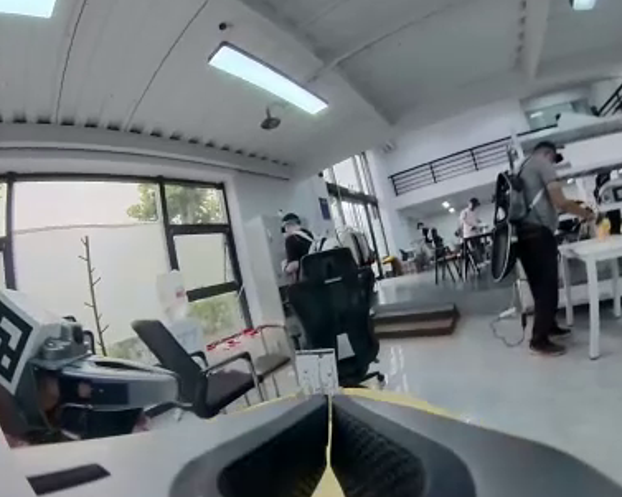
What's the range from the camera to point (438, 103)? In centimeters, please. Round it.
about 289 cm
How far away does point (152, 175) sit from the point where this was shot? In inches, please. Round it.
about 114 in
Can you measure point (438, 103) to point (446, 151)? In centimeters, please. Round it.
about 144 cm
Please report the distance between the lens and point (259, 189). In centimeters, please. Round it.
about 393 cm
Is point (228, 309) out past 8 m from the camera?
no
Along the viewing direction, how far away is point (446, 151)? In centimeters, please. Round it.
about 408 cm
